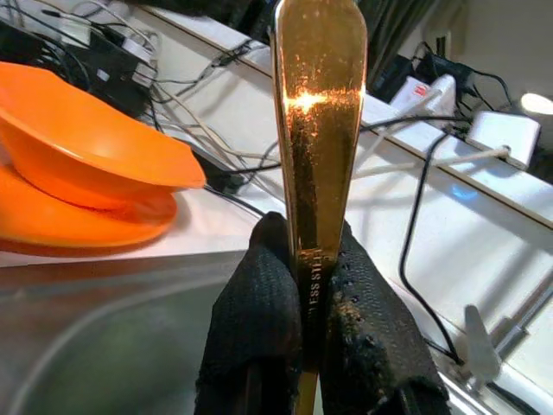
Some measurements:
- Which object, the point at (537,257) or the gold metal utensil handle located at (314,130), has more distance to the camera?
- The point at (537,257)
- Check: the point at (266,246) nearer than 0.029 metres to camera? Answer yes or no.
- No
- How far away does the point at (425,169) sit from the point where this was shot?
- 39.2 centimetres
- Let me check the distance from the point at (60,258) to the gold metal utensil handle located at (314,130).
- 21.0 centimetres
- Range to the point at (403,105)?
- 53.4 centimetres
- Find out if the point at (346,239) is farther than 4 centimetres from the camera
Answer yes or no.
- Yes
